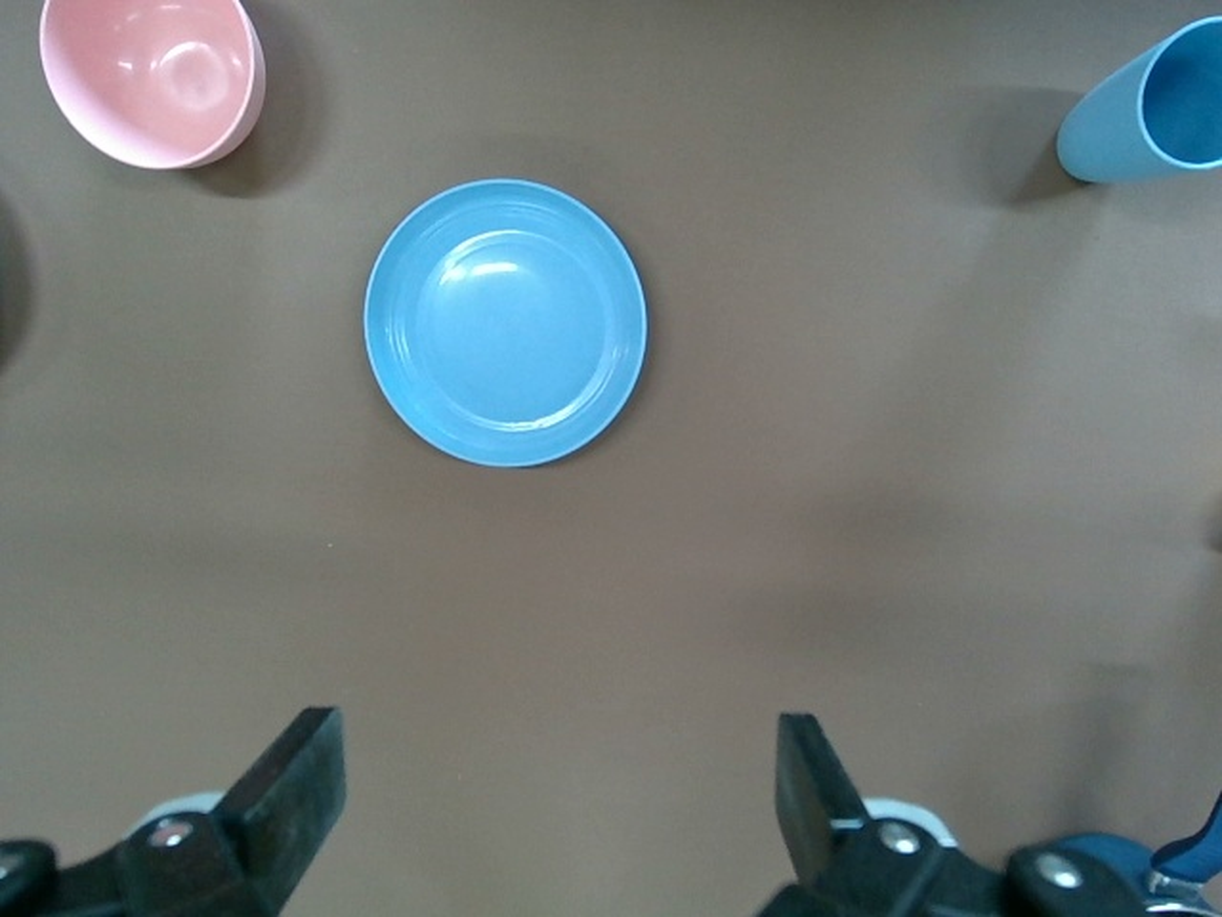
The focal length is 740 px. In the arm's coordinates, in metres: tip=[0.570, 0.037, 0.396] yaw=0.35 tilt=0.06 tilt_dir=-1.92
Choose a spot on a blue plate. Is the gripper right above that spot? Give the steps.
Blue plate: at (503, 300)
Going straight down, the gripper lands at: (615, 457)
Gap right in the image ≈ -0.080 m
Gap up in the image ≈ 0.116 m
Image right, in the arm's axes = (cos(yaw), sin(yaw)) = (cos(0.35), sin(0.35)) = (0.939, 0.343)
Image up, in the arm's axes = (-sin(yaw), cos(yaw)) = (-0.343, 0.939)
Move = gap right × image right + gap up × image up = -0.080 × (0.939, 0.343) + 0.116 × (-0.343, 0.939) = (-0.115, 0.081) m
Target = tip + move = (0.570, 0.037) + (-0.115, 0.081) = (0.455, 0.118) m
Distance to move = √((-0.115)² + 0.081²) = 0.141 m
Lined up (within 0.02 m)? 0.141 ≥ 0.02, so no
